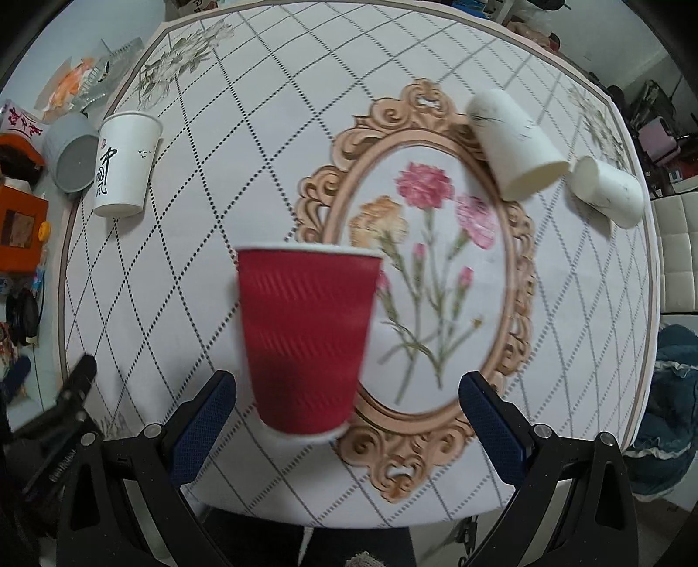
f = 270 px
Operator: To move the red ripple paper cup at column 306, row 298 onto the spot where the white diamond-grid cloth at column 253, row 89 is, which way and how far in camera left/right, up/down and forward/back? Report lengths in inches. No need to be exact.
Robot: 3 to the left, then 8 up, then 3 forward
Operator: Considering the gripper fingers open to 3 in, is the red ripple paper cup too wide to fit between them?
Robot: Nope
